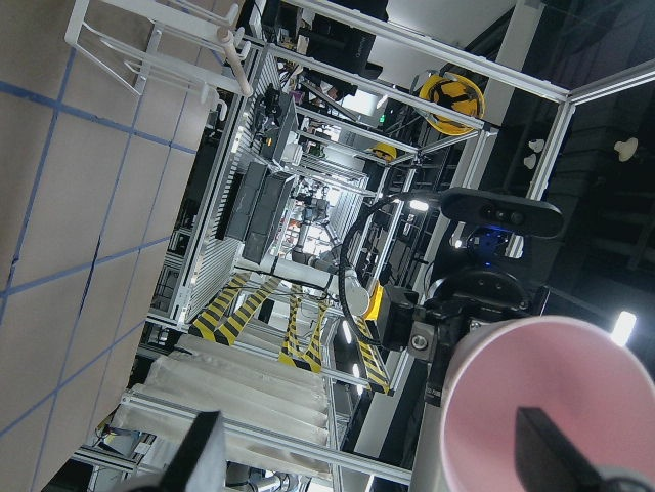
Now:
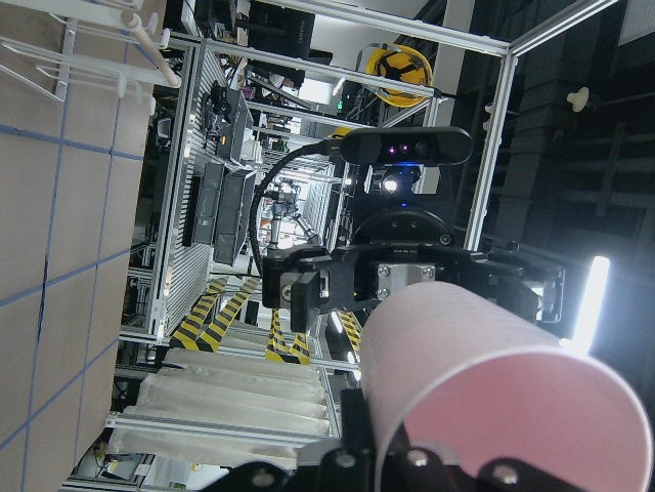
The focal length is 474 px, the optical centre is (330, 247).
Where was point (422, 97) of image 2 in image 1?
[470, 128]
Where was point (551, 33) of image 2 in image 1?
[615, 88]
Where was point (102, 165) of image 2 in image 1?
[161, 156]
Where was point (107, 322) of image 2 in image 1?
[139, 304]
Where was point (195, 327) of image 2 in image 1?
[215, 318]
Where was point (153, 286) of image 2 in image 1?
[181, 272]
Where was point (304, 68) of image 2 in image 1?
[357, 83]
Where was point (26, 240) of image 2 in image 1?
[86, 220]
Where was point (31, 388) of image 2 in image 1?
[65, 359]
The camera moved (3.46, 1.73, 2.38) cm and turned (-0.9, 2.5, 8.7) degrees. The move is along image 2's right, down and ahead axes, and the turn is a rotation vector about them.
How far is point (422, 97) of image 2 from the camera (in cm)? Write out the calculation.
Match in image 1: (470, 128)
Lens distortion: small
Corrected for the turn = (470, 128) rotated by (0.9, -2.5, -8.7) degrees = (428, 103)
Shift in x = 428 - 422 = 6 px, too small to triangulate
Depth ≈ 189.6 cm
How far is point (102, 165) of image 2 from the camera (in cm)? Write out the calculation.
Match in image 1: (161, 156)
Lens distortion: small
Corrected for the turn = (161, 156) rotated by (0.9, -2.5, -8.7) degrees = (124, 175)
Shift in x = 124 - 102 = 22 px
Pixels from centre = 124 - 330 = -206 px
Depth = (focal length × move right - pixels from centre × move ahead) / shift = (474 × 3.46 - (-206) × 2.38) / 22 = (1640.04 - (-490.28)) / 22 = 2130.32 / 22 = 96.8 cm
